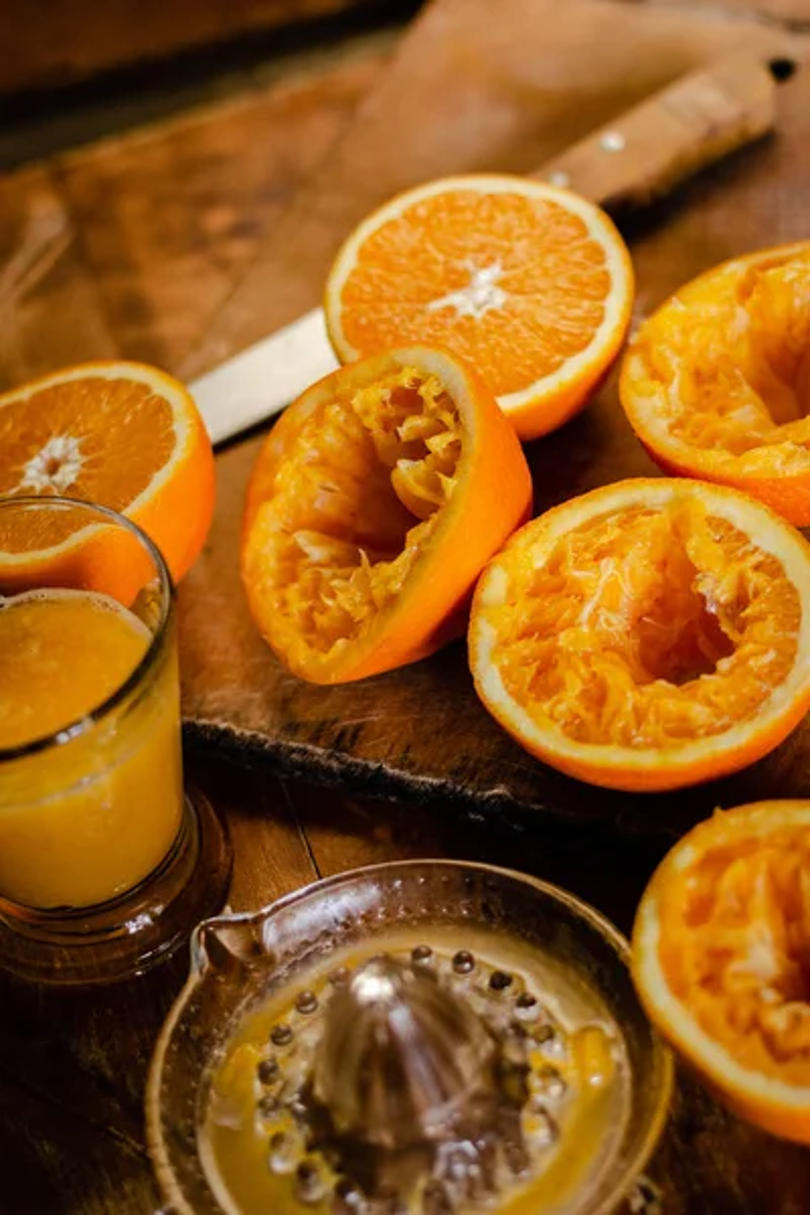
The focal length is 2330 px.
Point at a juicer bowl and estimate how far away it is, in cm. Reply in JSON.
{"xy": [418, 934], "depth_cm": 53.3}
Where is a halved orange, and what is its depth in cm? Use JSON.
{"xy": [379, 513], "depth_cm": 59.5}
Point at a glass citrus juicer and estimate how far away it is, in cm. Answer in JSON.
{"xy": [408, 1056], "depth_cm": 49.7}
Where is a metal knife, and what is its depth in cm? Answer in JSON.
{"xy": [580, 169], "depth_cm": 69.0}
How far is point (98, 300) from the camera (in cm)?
76.5
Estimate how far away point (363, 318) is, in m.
0.625
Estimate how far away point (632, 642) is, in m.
0.558
